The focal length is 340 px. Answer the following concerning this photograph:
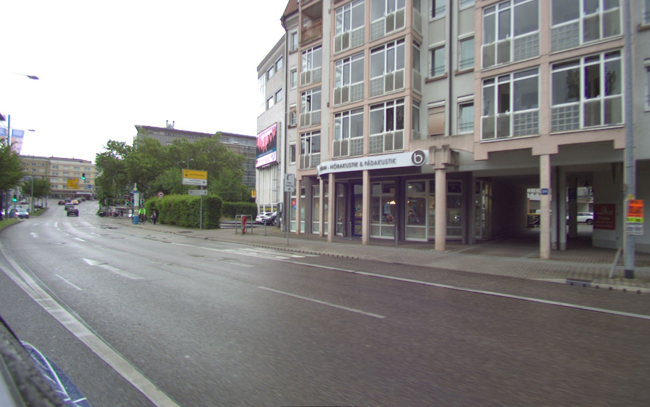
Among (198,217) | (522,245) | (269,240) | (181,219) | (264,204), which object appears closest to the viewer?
(522,245)

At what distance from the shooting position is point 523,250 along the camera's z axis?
1490 cm

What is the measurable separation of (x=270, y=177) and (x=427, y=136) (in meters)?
37.4

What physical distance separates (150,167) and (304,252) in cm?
5868

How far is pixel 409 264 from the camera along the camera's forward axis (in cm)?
1196

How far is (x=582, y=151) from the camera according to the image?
1212 cm

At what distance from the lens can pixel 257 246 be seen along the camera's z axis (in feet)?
58.0

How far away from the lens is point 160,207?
118 feet

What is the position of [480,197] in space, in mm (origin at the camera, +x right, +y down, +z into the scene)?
(8796, -250, 18490)

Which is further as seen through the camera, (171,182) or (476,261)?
(171,182)

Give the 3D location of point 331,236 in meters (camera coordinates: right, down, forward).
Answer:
(0.77, 2.22, 22.41)

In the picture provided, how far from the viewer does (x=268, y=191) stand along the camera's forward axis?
51865 millimetres

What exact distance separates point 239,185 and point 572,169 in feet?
216

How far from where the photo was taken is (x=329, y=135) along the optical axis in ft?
65.8

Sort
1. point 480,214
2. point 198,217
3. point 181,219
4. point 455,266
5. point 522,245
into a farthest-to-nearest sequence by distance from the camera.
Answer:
point 181,219, point 198,217, point 480,214, point 522,245, point 455,266

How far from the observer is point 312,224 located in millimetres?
23865

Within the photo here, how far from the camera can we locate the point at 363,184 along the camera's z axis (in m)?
20.7

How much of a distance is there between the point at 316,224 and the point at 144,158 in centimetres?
5676

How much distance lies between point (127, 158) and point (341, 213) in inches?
2160

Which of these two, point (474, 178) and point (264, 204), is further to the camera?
point (264, 204)

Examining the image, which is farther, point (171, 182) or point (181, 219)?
point (171, 182)

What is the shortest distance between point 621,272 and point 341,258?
28.0 ft

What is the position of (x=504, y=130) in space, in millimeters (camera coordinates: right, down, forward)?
(6938, -2615, 12661)
